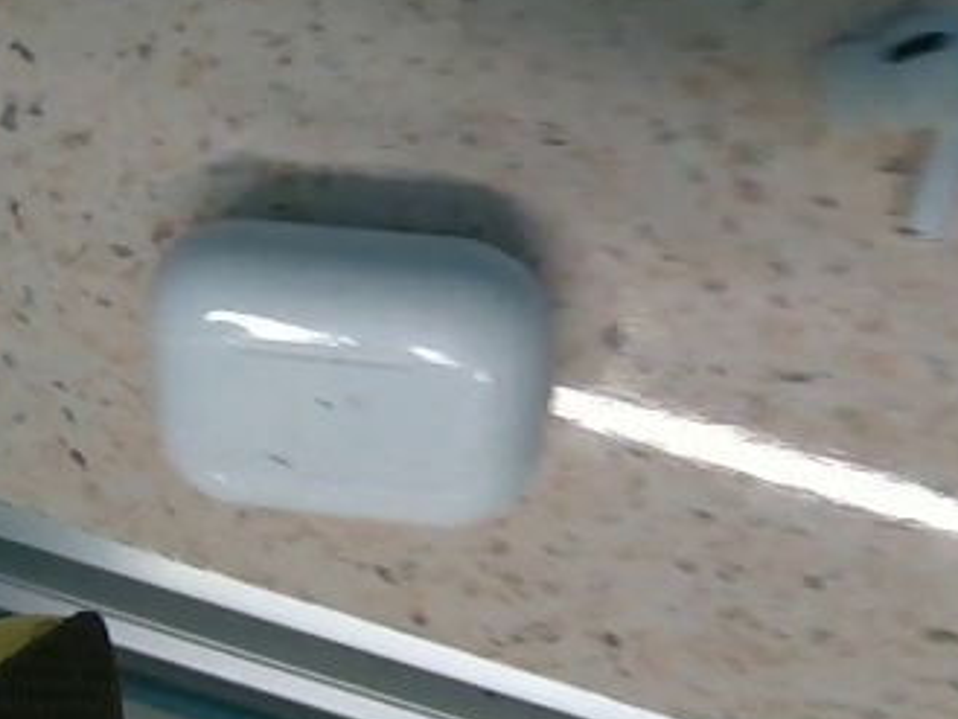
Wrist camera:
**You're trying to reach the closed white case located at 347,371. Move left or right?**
For the closed white case located at 347,371, it's left.

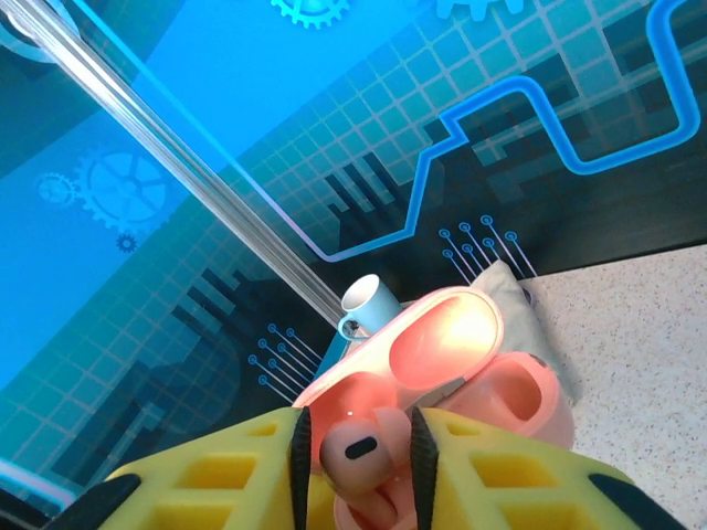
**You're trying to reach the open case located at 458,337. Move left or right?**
For the open case located at 458,337, it's right.

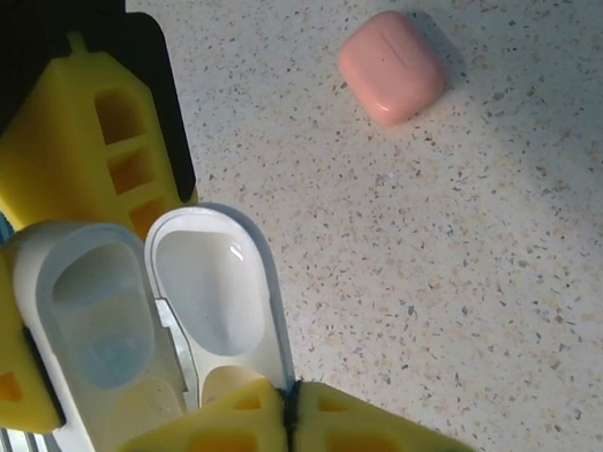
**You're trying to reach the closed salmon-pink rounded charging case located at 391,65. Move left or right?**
For the closed salmon-pink rounded charging case located at 391,65, it's right.

